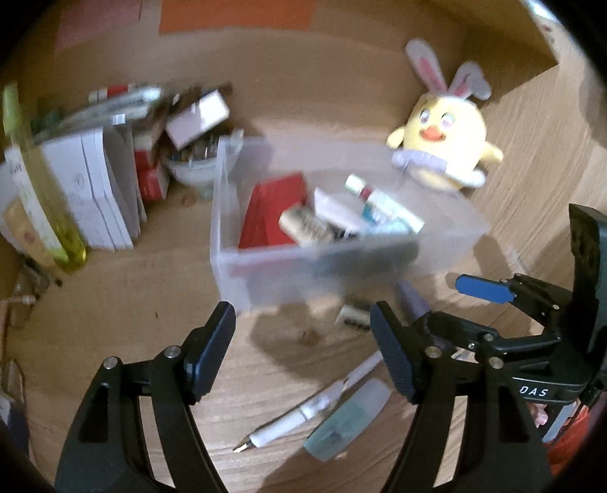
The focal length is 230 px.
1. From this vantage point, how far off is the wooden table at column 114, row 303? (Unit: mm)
158 millimeters
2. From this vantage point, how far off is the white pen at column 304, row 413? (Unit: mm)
123 millimeters
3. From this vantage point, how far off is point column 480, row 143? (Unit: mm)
268 millimeters
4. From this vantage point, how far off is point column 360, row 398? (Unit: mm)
131 millimeters
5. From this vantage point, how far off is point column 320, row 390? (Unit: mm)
144 millimeters
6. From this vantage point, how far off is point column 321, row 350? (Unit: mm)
166 millimeters
